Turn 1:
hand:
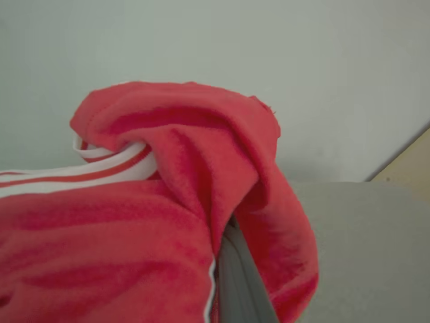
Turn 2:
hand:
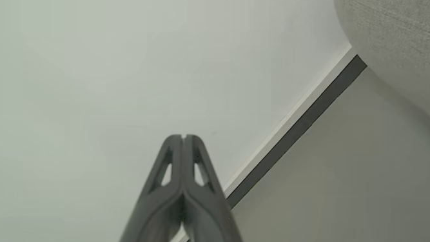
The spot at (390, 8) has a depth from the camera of 28.2 centimeters.
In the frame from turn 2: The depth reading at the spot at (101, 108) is 67.3 centimeters.
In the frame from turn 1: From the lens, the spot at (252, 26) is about 37.7 centimeters away.
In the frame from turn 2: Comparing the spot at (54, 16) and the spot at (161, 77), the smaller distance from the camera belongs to the spot at (54, 16).
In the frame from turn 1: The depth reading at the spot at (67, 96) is 37.6 centimeters.
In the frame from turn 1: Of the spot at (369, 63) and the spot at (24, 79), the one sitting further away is the spot at (369, 63).
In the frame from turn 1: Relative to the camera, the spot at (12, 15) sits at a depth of 28.6 centimeters.
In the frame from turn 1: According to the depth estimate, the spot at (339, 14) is 39.4 centimeters from the camera.
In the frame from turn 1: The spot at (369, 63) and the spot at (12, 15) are 62.8 centimeters apart.
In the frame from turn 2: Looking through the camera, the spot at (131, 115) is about 69.6 centimeters away.
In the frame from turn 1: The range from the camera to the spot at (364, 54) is 46.2 centimeters.
